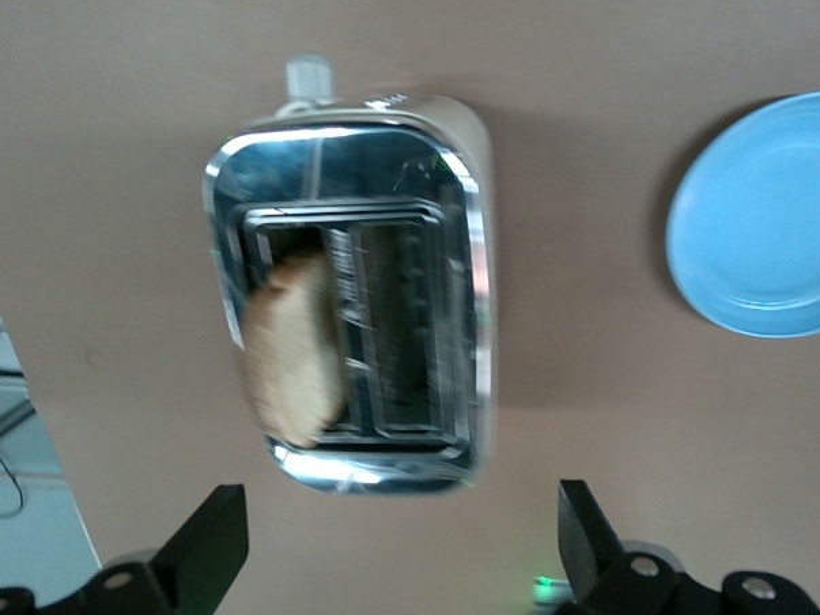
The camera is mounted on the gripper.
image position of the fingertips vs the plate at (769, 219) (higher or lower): Lower.
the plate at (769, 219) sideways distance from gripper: 27.5 centimetres to the right.
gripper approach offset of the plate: 26.7 centimetres.
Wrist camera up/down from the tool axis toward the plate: Up.
